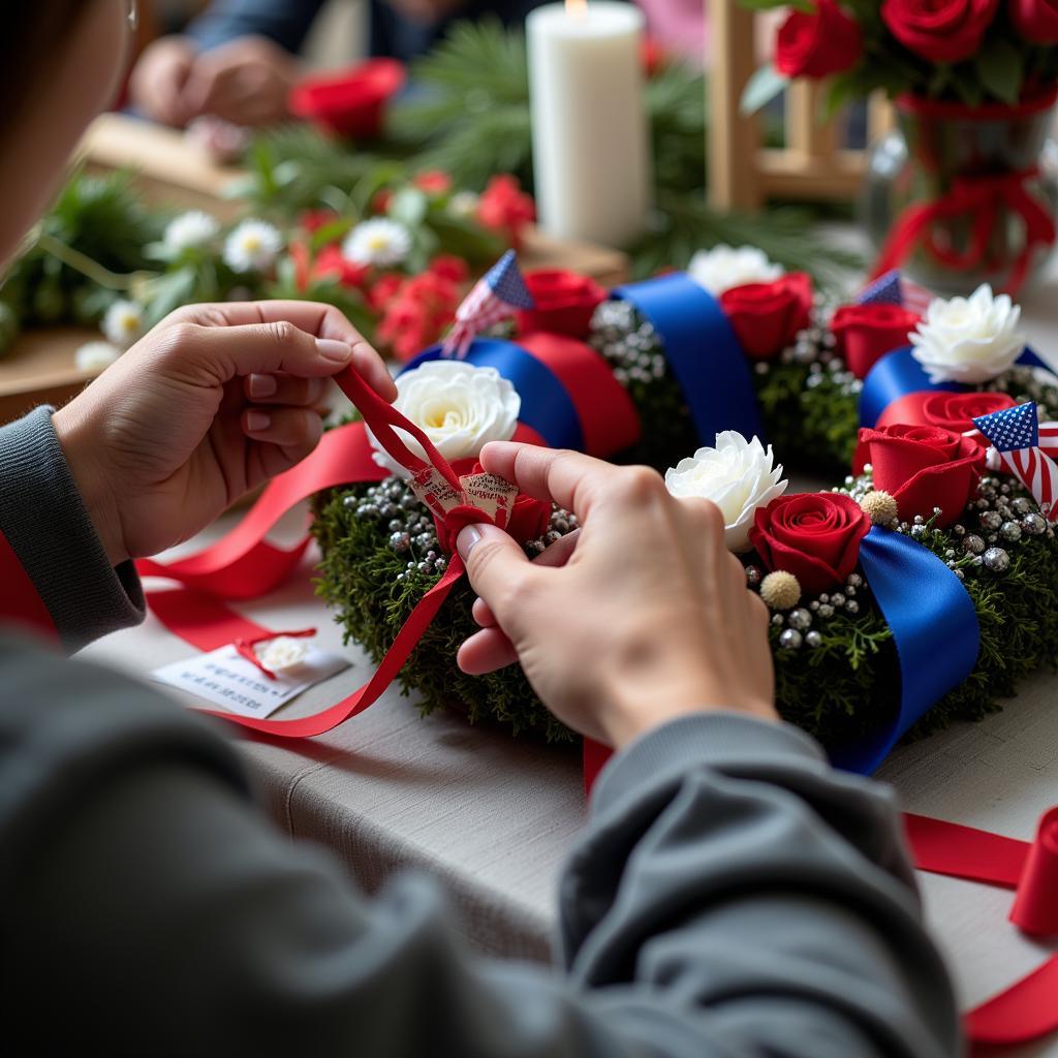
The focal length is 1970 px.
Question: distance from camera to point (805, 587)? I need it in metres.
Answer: Somewhere near 0.712 m.

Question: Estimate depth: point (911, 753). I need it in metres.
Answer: Depth: 0.724 m.

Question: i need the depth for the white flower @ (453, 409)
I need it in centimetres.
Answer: The depth is 77.7 cm.

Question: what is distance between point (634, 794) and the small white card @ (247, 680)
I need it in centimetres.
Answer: I'd say 25.9 cm.

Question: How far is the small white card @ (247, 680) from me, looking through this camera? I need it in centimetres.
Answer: Approximately 79.5 cm.

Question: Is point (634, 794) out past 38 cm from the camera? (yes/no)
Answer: yes

